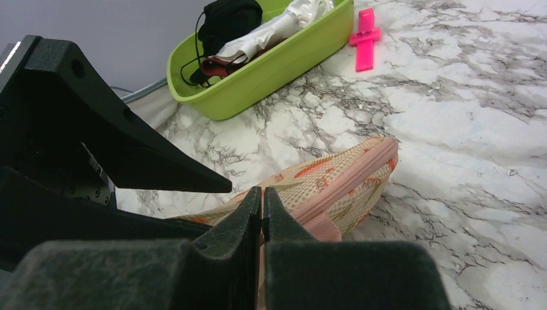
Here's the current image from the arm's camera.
Input: Assess if the point at <106, 140> is at a larger distance from the camera than the point at <272, 200>.
Output: yes
Input: Quick check: how far is the point at <294, 66> from the point at <23, 144>, in centimeters? Tell me briefly.
Output: Just about 39.8 centimetres.
Input: What's the distance to the point at <23, 144> from the camera position, in centimeters? Tell me briefly.
Output: Depth: 10.7 centimetres.
